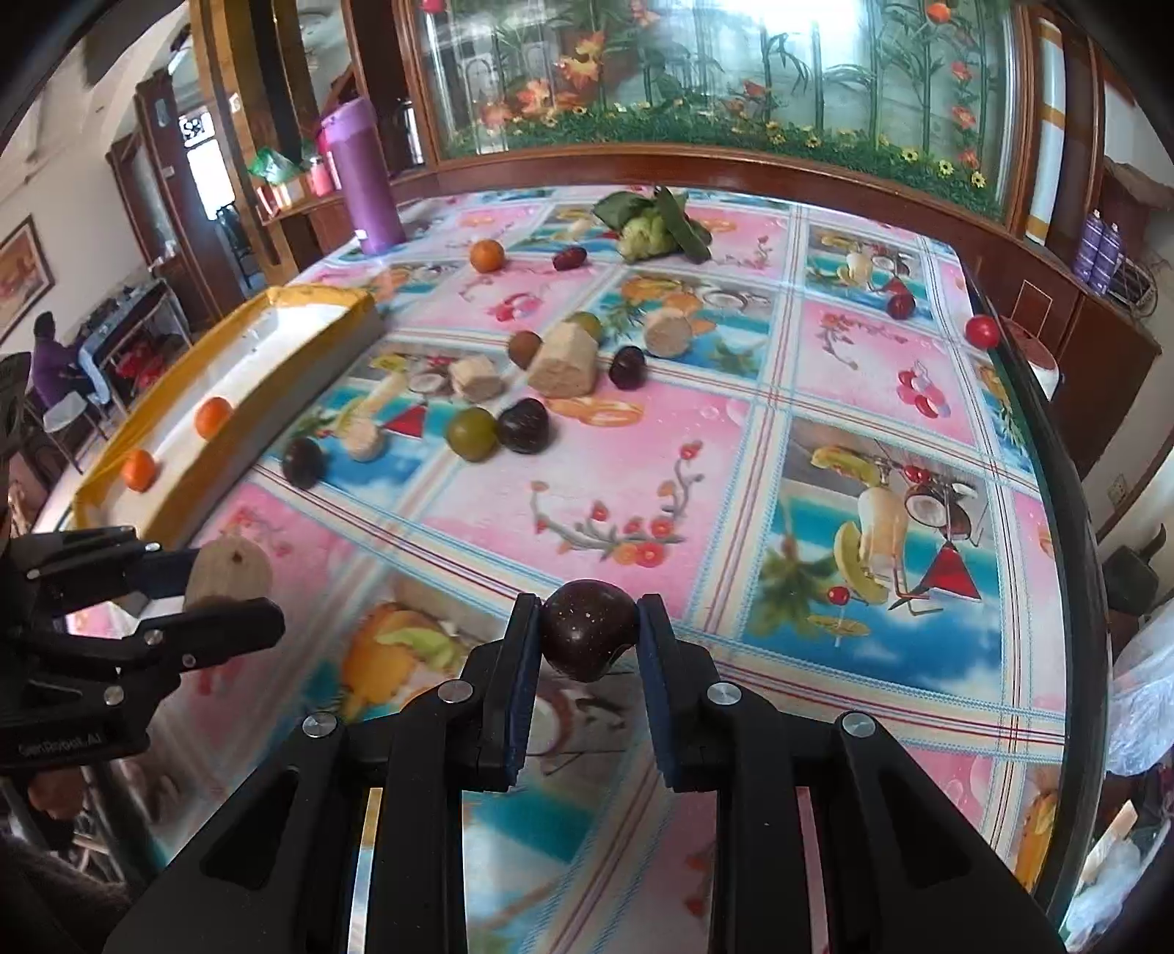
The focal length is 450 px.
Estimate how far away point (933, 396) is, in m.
0.217
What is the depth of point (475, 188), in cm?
121.8
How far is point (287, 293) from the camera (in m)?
0.337
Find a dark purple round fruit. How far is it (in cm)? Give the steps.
Location: (587, 631)
Endpoints: (552, 593), (618, 658)
Size in pixels = sqrt((618 - 552)**2 + (658 - 593)**2) = 93 px
Actual size ~ 2.4 cm
Distance from the camera = focal length * actual size / size in pixels = 450 * 2.4 / 93 = 11.6 cm
